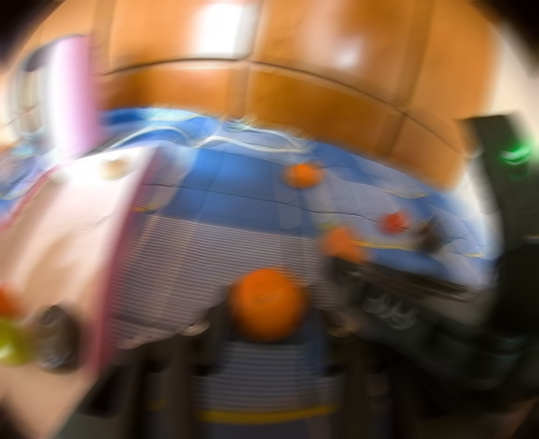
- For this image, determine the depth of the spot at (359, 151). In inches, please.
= 18.5
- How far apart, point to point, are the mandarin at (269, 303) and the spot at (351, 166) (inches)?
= 13.7
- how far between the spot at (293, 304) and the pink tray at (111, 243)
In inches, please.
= 4.5
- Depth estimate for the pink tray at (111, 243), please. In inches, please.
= 4.0
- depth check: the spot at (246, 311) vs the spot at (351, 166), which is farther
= spot at (351, 166)
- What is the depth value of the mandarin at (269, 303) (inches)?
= 3.8
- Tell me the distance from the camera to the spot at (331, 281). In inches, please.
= 6.3
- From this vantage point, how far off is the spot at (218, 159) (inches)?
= 10.2
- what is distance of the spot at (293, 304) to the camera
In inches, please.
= 3.9
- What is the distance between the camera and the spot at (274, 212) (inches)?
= 8.4
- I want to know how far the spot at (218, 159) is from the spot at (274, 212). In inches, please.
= 4.6
